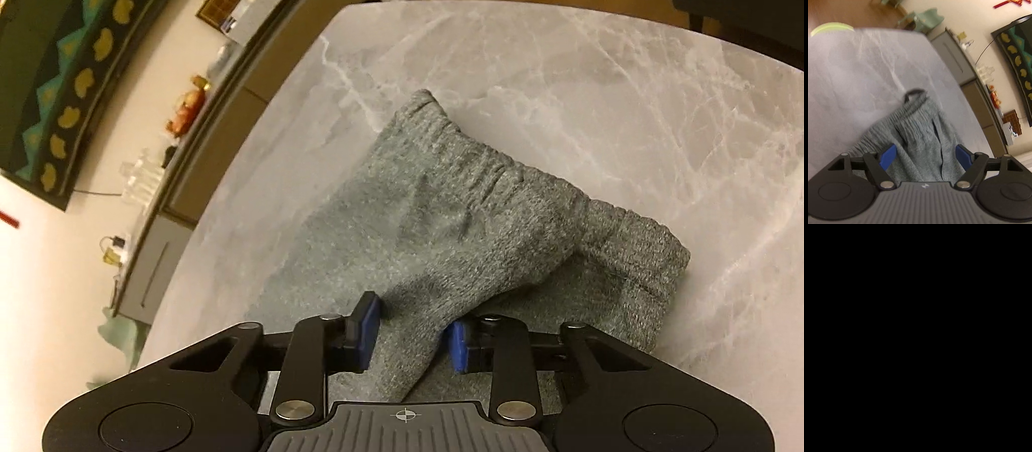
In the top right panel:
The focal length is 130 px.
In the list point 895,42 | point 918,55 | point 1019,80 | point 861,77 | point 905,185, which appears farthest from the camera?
point 1019,80

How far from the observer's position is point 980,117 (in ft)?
4.918

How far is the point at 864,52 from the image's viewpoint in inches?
9.91

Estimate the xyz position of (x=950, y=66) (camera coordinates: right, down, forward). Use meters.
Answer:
(0.369, -0.562, 1.469)

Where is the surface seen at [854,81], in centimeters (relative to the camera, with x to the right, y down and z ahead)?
(-12.1, -5.7, 20.8)

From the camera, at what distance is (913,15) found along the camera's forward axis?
53.86 inches

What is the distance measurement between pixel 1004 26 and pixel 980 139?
163.3 centimetres

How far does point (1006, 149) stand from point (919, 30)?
2.028 m

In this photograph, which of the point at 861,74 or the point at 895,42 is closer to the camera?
the point at 861,74

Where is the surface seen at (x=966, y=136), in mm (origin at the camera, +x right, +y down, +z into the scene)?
(187, 99, 487)

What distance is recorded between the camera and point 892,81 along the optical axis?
0.286 metres

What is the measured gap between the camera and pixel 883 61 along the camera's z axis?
11.33 inches

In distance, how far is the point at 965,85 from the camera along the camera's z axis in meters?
1.476

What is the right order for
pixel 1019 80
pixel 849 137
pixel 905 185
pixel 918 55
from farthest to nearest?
1. pixel 1019 80
2. pixel 918 55
3. pixel 849 137
4. pixel 905 185

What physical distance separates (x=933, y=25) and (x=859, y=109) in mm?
1823

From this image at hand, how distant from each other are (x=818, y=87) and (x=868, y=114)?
0.099 m

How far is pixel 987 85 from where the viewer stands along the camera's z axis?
1.587 metres

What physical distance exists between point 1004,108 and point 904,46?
1.821 metres

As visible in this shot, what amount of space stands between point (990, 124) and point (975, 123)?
1060 mm

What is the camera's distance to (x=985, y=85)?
4.730 feet

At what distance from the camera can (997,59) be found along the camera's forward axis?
1.420 metres

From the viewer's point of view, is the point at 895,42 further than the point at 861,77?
Yes
